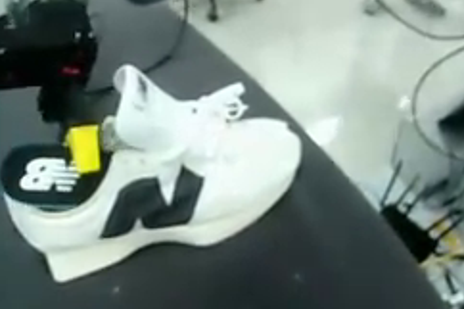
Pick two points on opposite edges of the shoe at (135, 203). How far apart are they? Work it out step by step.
Actual span ≈ 26.0 cm
Opposite edges: (64, 281), (242, 88)
Span in pixels = √((242 - 64)² + (281 - 88)²) = 263 px
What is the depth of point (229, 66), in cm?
56.8
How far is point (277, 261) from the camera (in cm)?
37.2
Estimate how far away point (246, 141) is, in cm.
38.5
